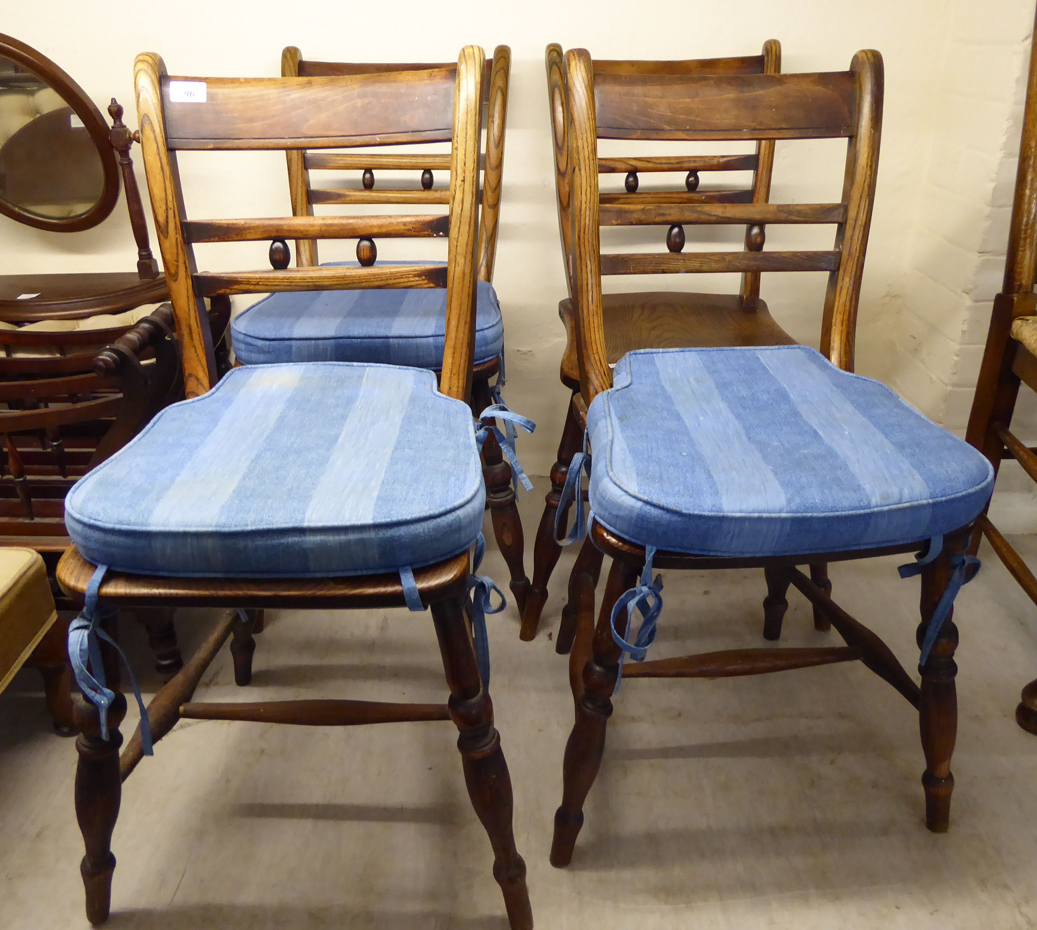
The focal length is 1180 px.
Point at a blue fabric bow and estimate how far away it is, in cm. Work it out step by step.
Pixel: (93, 661)
Edge pixels: (91, 575), (145, 754)
Size in the image = sqrt((145 - 91)**2 + (754 - 575)**2) = 187 px
True size ~ 18.5 cm
Depth = focal length * true size / size in the image = 1180 * 18.5 / 187 = 116.7 cm
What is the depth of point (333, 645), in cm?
180.8
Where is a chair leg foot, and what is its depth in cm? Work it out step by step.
Pixel: (481, 758)
Edge pixels: (444, 603), (525, 929)
Size in the image = sqrt((525 - 444)**2 + (929 - 603)**2) = 336 px
True size ~ 35.7 cm
Depth = focal length * true size / size in the image = 1180 * 35.7 / 336 = 125.4 cm
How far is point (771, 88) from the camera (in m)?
1.434
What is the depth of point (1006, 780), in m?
1.529
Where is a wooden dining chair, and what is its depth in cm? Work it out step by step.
Pixel: (750, 423)
Edge pixels: (712, 81), (930, 827)
Size in the image = sqrt((930 - 712)**2 + (827 - 81)**2) = 777 px
True size ~ 87.8 cm
Depth = focal length * true size / size in the image = 1180 * 87.8 / 777 = 133.3 cm
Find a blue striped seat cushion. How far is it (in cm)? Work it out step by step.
Pixel: (289, 477)
Edge pixels: (65, 508), (476, 452)
Size in the image = sqrt((476 - 65)**2 + (508 - 452)**2) = 415 px
True size ~ 40.8 cm
Depth = focal length * true size / size in the image = 1180 * 40.8 / 415 = 116.0 cm
